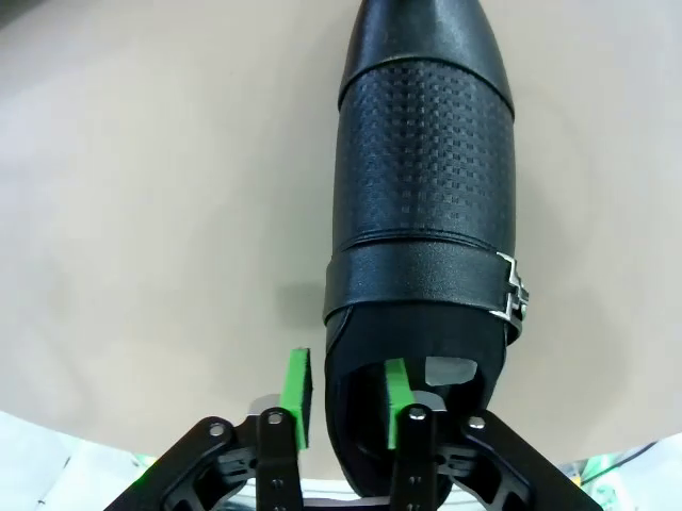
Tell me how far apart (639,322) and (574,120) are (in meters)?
0.15

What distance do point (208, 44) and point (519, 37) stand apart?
0.562 feet

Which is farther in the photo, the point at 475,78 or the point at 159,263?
the point at 159,263

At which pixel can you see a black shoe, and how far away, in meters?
(426, 181), 0.134 meters

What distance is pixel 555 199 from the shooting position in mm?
193

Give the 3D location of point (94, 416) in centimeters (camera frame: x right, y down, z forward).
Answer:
(-22.6, 14.1, 28.3)

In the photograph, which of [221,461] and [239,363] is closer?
[221,461]

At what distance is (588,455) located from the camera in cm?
24.8

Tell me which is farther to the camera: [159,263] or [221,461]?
[159,263]

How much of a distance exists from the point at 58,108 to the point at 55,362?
0.21m

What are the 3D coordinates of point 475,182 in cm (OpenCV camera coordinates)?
(5.0, -3.0, 13.5)

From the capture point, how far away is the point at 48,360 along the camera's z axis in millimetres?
269

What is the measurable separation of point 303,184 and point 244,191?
34 millimetres

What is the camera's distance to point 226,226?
215 mm

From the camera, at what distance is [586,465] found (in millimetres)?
402

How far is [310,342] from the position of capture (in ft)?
0.77

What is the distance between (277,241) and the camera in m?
0.22

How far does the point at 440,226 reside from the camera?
131 millimetres
